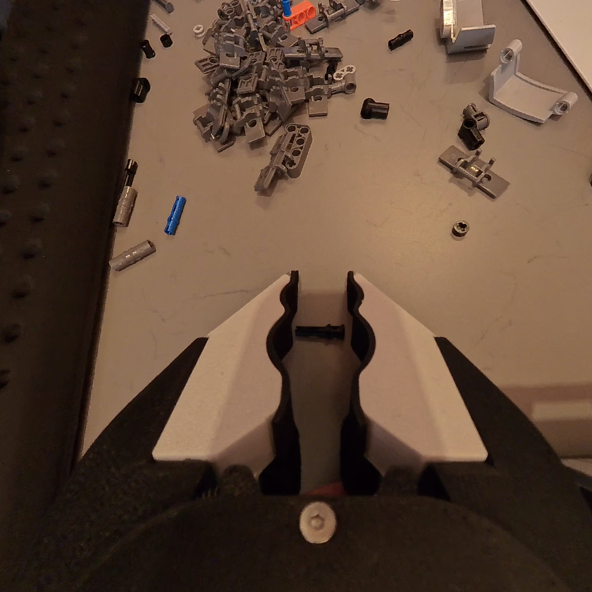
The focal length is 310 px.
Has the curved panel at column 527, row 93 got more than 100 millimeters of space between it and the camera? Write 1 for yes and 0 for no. 1
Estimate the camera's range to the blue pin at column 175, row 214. Approximately 190 millimeters.
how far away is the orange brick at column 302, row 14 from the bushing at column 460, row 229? Approximately 190 millimeters.
